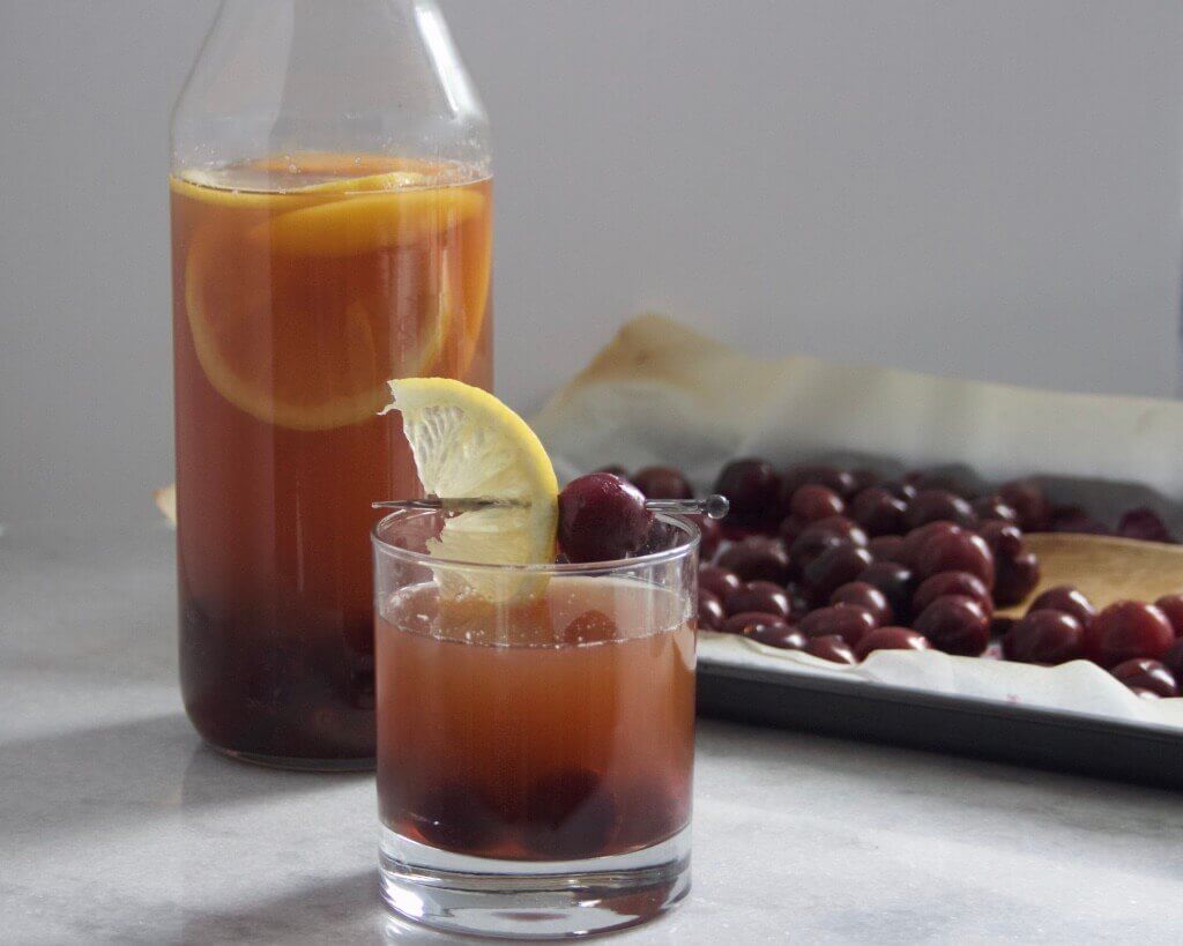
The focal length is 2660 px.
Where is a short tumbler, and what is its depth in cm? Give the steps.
Location: (534, 735)
Edge pixels: (527, 567), (541, 937)
Size in pixels = √((541 − 527)² + (937 − 567)²) = 370 px
True size ≈ 8.9 cm
Depth = focal length × true size ÷ size in pixels = 2660 × 8.9 ÷ 370 = 64.0 cm
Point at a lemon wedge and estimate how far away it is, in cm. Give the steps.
Location: (481, 469)
Edge pixels: (438, 378), (526, 597)
Size in pixels = √((526 − 438)² + (597 − 378)²) = 236 px
True size ≈ 5.8 cm
Depth = focal length × true size ÷ size in pixels = 2660 × 5.8 ÷ 236 = 65.4 cm
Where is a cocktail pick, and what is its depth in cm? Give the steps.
Location: (484, 504)
Edge pixels: (371, 504), (729, 504)
Size in pixels = 729 − 371 = 358 px
True size ≈ 8.8 cm
Depth = focal length × true size ÷ size in pixels = 2660 × 8.8 ÷ 358 = 65.4 cm
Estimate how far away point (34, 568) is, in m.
0.981
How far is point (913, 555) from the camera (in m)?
0.907
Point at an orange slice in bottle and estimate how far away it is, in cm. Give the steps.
Location: (335, 293)
Edge pixels: (191, 329), (486, 258)
Size in pixels = √((486 − 191)² + (329 − 258)²) = 303 px
True size ≈ 8.3 cm
Depth = focal length × true size ÷ size in pixels = 2660 × 8.3 ÷ 303 = 72.9 cm
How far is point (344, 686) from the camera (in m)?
0.746
